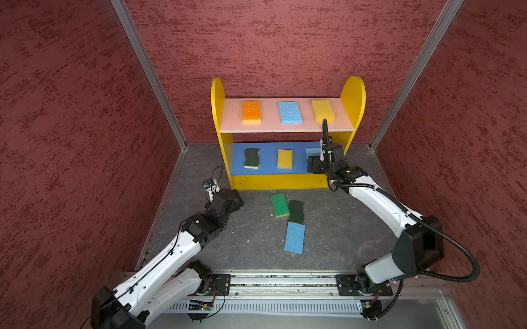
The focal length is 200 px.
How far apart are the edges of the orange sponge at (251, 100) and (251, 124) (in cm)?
11.6
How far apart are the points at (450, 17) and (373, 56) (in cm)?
26.0
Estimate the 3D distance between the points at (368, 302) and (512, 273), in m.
0.42
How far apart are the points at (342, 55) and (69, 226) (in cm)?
111.9
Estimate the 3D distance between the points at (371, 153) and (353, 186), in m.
0.79
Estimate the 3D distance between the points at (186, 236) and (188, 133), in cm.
83.5
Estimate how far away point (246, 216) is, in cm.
94.5
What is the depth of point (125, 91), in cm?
77.7
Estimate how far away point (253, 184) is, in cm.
103.5
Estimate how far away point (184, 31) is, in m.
0.79
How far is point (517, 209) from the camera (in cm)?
54.0
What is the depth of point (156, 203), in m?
1.01
